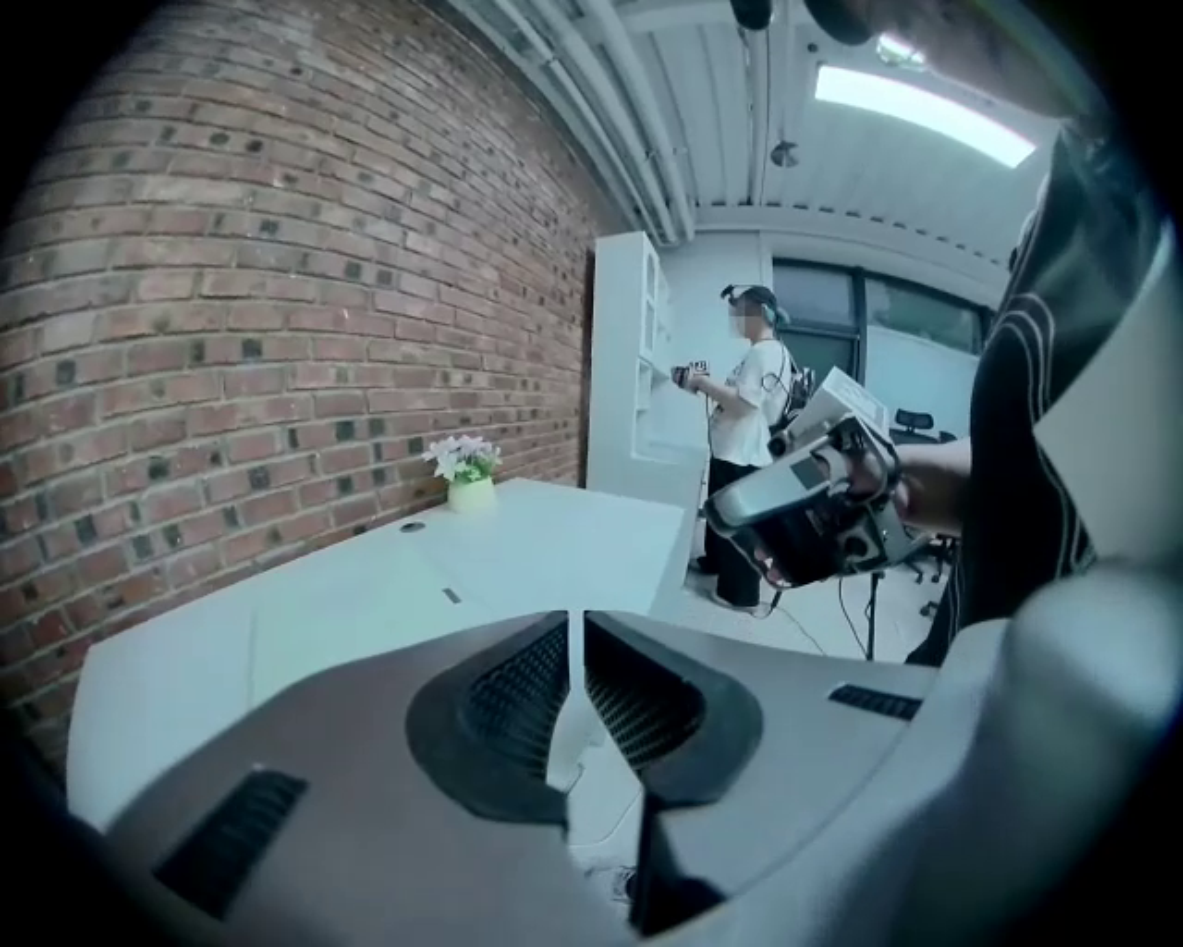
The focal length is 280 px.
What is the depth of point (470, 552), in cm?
50.3
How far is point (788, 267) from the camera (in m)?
1.901
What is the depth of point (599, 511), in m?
0.728
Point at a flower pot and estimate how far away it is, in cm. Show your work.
Position in the image: (466, 498)
Opposite edges: (447, 498), (493, 493)
Span in the image = sqrt((493 - 447)^2 + (498 - 493)^2) = 46 px
Real span ≈ 11.8 cm
Depth = focal length * real span / span in the image = 280 * 11.8 / 46 = 71.8 cm
